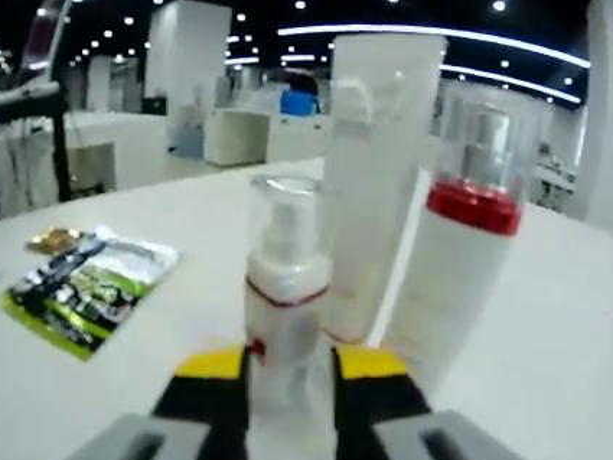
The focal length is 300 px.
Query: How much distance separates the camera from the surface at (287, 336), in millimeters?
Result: 103 mm.
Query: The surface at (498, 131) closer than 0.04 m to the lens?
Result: No.
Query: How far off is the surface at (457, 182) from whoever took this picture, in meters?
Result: 0.096 m.
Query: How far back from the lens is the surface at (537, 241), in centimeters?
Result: 42.8 cm.
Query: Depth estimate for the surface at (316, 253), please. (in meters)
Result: 0.104 m.
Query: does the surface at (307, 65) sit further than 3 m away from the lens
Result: Yes.
